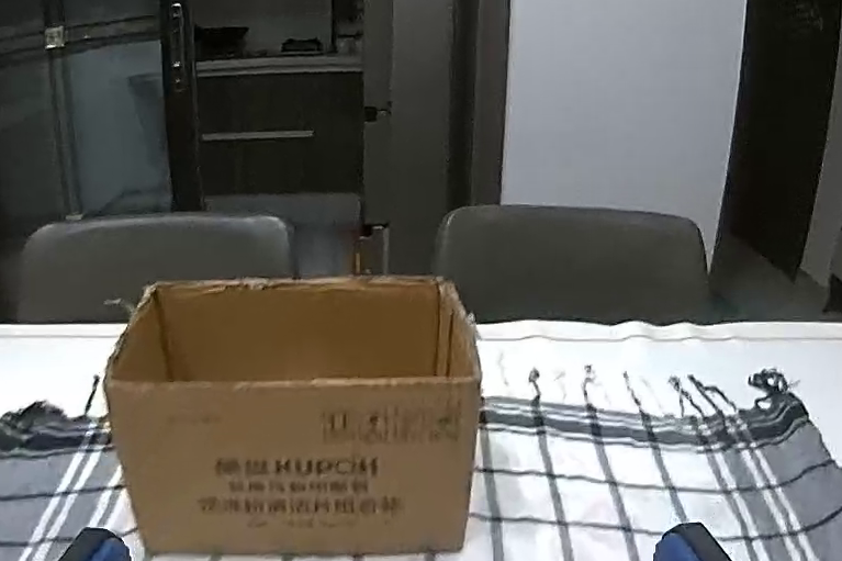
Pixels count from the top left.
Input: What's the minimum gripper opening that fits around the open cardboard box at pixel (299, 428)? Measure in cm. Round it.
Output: about 23 centimetres
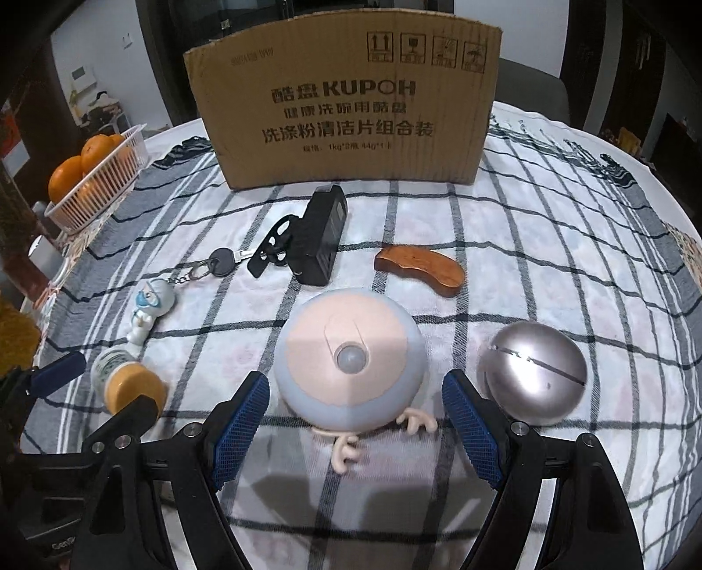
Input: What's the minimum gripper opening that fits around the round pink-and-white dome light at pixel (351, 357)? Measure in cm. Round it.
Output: about 7 centimetres
